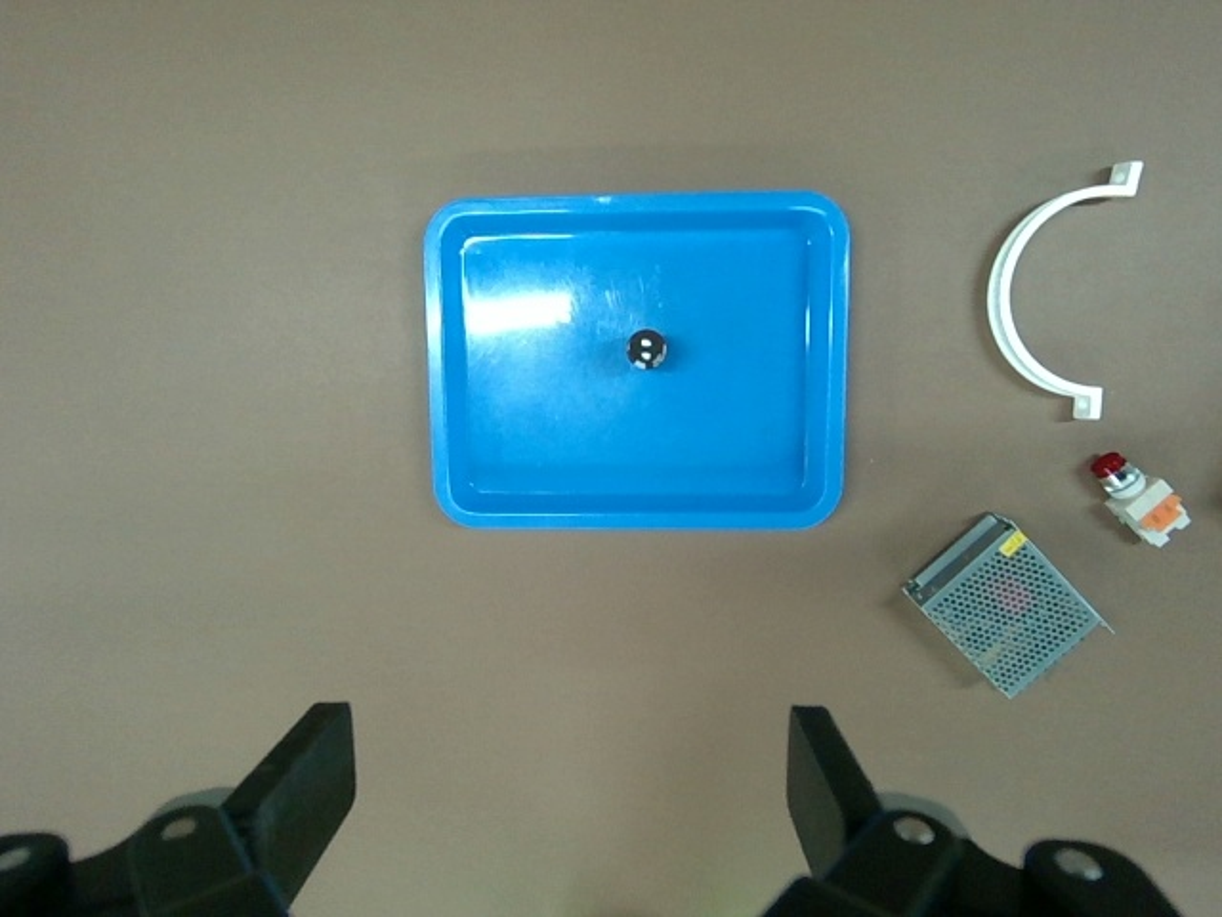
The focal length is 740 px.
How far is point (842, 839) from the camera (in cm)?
11.4
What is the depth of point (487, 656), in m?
0.662
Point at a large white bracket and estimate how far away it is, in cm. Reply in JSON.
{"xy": [1127, 172], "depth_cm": 55.9}
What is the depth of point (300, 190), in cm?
61.1
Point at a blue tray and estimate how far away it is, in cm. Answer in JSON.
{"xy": [558, 434], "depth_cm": 63.0}
